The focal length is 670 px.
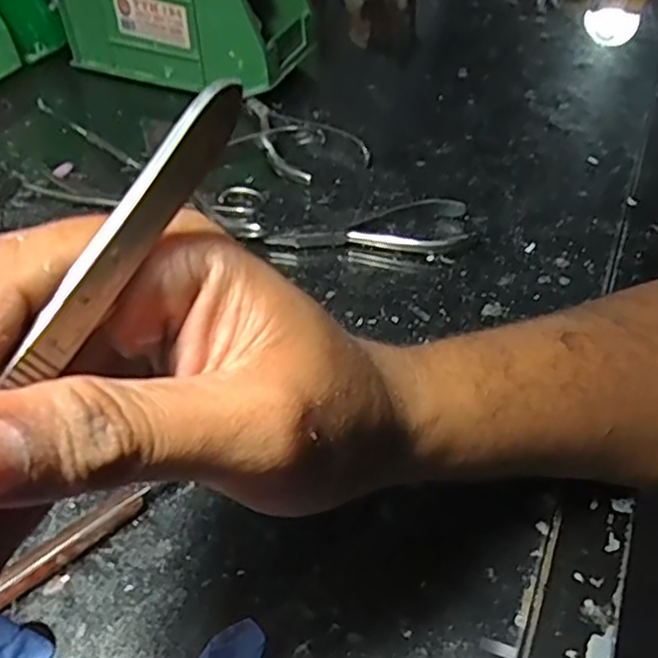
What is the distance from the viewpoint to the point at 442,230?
43.5 centimetres

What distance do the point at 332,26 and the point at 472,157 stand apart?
394mm

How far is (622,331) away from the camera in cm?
24.0

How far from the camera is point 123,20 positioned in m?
0.557

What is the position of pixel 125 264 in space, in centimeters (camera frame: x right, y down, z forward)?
(-3.9, -1.2, 14.0)

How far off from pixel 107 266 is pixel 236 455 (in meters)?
0.044

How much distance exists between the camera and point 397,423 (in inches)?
7.28

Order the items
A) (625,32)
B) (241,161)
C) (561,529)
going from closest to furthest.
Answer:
(561,529) < (241,161) < (625,32)

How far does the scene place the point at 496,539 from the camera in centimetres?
26.2

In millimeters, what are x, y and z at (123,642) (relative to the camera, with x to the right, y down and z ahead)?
(-72, 111, 233)

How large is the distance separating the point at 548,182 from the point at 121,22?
1.122 ft

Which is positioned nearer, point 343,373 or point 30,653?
point 30,653

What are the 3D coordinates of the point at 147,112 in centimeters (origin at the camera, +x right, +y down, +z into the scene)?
(-14.5, -17.4, 60.2)

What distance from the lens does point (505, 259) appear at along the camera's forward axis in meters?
0.405

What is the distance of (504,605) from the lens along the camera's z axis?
9.44 inches

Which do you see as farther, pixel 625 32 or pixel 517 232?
pixel 625 32

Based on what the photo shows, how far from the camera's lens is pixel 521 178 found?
47.7 centimetres

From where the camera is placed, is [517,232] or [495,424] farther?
[517,232]

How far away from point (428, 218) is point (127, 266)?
31.9 cm

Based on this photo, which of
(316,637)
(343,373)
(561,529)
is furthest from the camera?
(561,529)

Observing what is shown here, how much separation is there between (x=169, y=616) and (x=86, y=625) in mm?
29

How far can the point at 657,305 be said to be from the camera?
10.16 inches

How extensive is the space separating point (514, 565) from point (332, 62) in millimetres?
693
